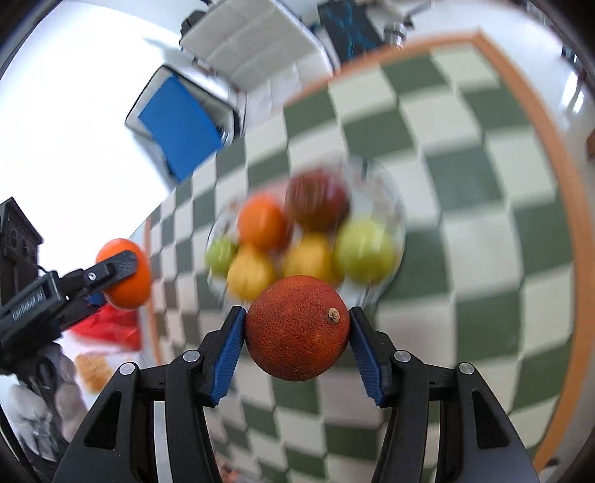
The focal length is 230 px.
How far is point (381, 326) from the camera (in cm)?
21.1
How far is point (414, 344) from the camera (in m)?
0.19
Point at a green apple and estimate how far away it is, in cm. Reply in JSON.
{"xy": [364, 252], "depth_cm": 17.1}
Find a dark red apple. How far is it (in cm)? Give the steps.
Location: (317, 197)
Endpoints: (287, 212), (348, 190)
Apparent span = √((348 − 287)² + (212 − 190)²) = 65 px
True span ≈ 5.8 cm
Depth = focal length × true span / apparent span = 230 × 5.8 / 65 = 20.5 cm
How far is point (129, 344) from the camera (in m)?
0.55
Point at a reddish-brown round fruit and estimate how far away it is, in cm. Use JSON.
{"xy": [298, 321], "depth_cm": 9.1}
